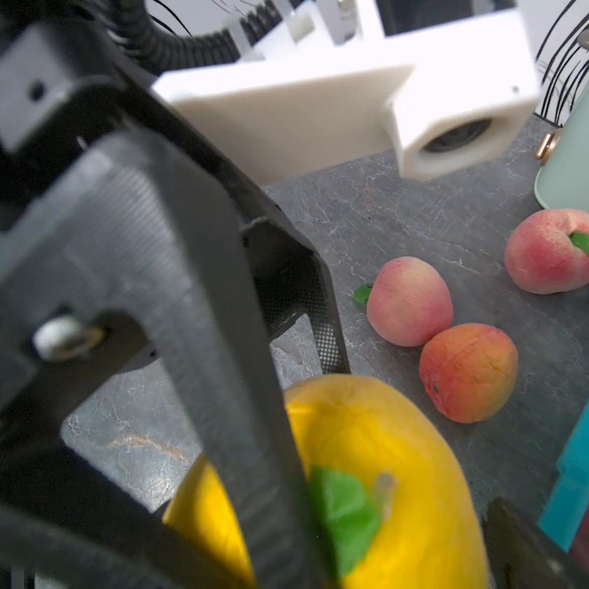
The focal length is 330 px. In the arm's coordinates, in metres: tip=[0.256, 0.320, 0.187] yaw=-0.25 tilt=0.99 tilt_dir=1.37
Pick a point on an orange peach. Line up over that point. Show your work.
Orange peach: pixel (468, 364)
Spot straight below the gripper: (338, 480)
Gap right in the picture: about 0.084 m
Gap up in the picture: about 0.073 m
Picture right, in the arm's axes = (cos(yaw), sin(yaw)) = (cos(-0.25), sin(-0.25)) = (0.969, -0.247)
Picture up, in the arm's axes = (-sin(yaw), cos(yaw)) = (0.247, 0.969)
Move = gap right * picture right + gap up * picture up = 0.084 * (0.969, -0.247) + 0.073 * (0.247, 0.969) = (0.099, 0.050) m
New position = tip + move = (0.256, 0.320) + (0.099, 0.050) = (0.355, 0.370) m
Distance to move = sqrt(0.099^2 + 0.050^2) = 0.111 m
Lined up before moving (within 0.02 m)? 0.111 >= 0.02, so no
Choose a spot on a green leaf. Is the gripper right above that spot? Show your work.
Green leaf: pixel (586, 242)
Spot straight below the gripper: (338, 480)
Gap right in the picture: about 0.201 m
Gap up in the picture: about 0.174 m
Picture right, in the arm's axes = (cos(yaw), sin(yaw)) = (cos(-0.25), sin(-0.25)) = (0.969, -0.247)
Picture up, in the arm's axes = (-sin(yaw), cos(yaw)) = (0.247, 0.969)
Move = gap right * picture right + gap up * picture up = 0.201 * (0.969, -0.247) + 0.174 * (0.247, 0.969) = (0.238, 0.119) m
New position = tip + move = (0.256, 0.320) + (0.238, 0.119) = (0.494, 0.439) m
Distance to move = sqrt(0.238^2 + 0.119^2) = 0.266 m
Lined up (within 0.02 m)? 0.266 >= 0.02, so no
